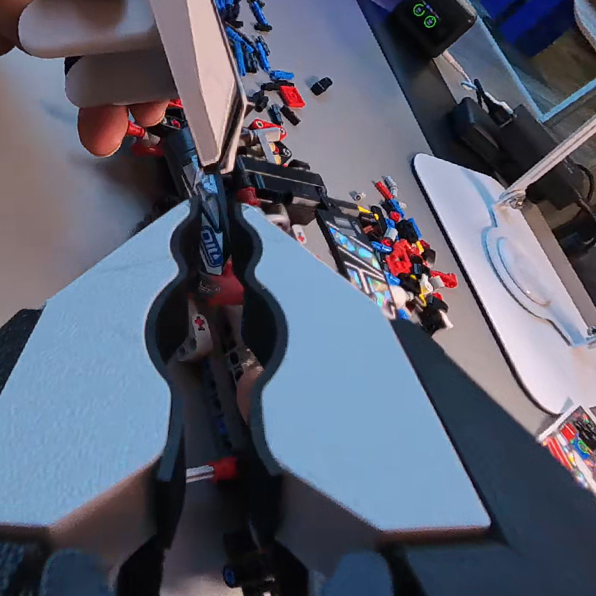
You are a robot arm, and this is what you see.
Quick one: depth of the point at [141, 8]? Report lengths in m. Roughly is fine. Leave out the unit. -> 0.15
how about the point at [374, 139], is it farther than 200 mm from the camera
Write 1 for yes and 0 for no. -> 1
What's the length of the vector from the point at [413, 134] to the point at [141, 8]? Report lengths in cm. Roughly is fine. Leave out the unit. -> 40
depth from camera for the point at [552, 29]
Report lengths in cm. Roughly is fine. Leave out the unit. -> 482
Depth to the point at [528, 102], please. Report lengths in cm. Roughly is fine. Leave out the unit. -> 379
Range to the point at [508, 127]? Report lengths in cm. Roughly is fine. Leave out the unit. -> 57
